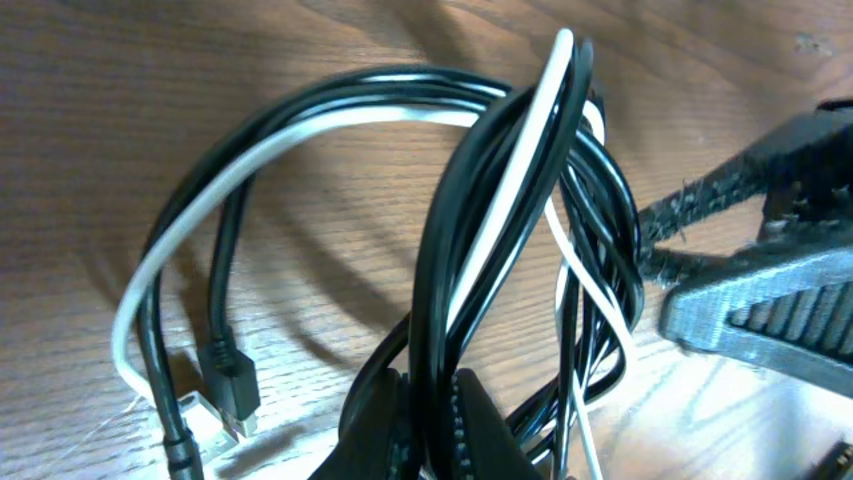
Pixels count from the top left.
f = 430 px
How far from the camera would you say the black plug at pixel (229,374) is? 12.1cm
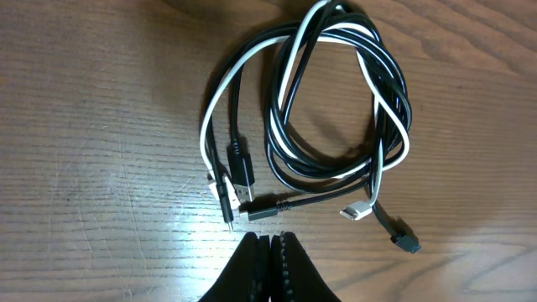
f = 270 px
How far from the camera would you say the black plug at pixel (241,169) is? 17.5cm
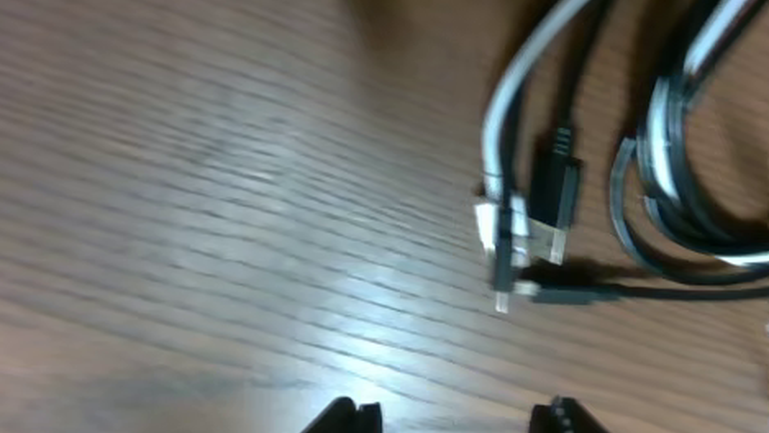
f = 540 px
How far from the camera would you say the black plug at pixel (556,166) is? 15.6cm
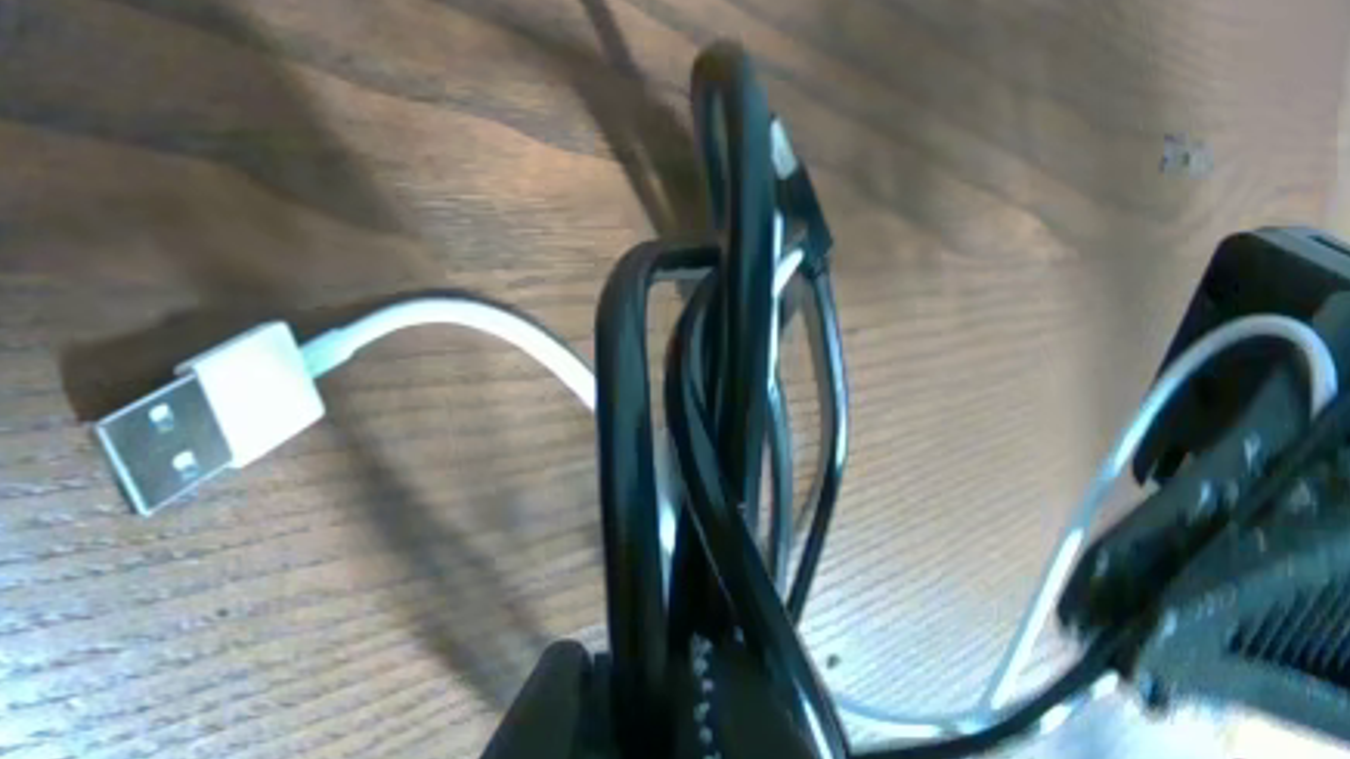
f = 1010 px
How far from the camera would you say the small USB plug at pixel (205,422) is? 12.5cm
